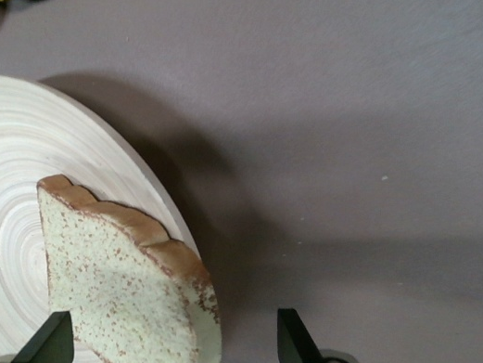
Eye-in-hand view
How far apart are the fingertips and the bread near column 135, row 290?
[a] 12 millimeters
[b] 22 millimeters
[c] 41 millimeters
[c]
